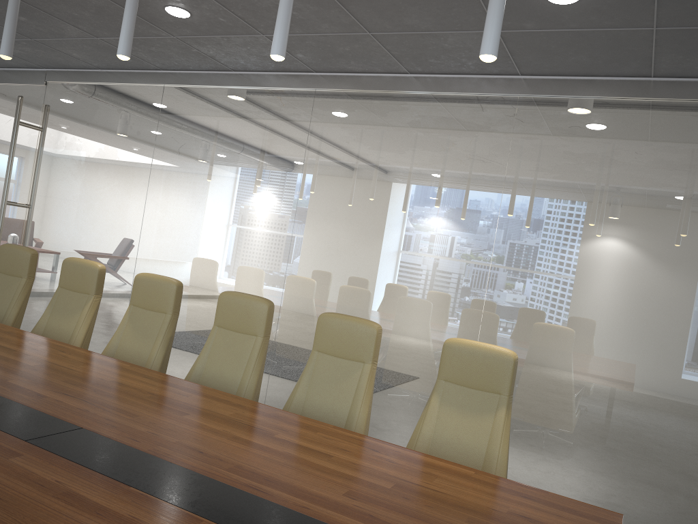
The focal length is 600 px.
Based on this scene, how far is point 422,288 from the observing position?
212 inches

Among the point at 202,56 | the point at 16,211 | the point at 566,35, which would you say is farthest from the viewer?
the point at 16,211

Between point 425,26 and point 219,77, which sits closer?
point 425,26

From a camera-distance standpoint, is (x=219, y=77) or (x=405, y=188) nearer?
(x=405, y=188)

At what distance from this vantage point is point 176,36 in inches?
218

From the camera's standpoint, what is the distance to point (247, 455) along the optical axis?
8.16 ft

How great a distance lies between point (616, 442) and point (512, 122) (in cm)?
270

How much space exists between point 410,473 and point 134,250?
5.22 meters

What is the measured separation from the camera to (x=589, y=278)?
4.79m

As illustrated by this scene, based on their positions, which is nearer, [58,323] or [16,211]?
[58,323]

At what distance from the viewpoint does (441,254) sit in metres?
5.34

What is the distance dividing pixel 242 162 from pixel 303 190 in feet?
2.70

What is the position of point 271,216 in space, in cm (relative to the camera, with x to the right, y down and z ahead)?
(-79, -46, 614)

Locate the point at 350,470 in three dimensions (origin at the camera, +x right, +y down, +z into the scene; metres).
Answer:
(0.01, 0.87, 2.51)

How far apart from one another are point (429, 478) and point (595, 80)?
3.67m

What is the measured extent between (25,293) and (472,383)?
3785mm

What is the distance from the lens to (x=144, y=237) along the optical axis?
270 inches

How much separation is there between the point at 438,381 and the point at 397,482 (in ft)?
3.70

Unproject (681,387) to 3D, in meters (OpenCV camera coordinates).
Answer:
(2.46, 0.93, 4.47)

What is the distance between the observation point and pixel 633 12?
3659mm

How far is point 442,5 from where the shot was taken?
399 centimetres

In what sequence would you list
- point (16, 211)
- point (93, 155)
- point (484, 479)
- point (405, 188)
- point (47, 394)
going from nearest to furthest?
point (484, 479)
point (47, 394)
point (405, 188)
point (93, 155)
point (16, 211)

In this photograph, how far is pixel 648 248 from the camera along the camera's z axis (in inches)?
182
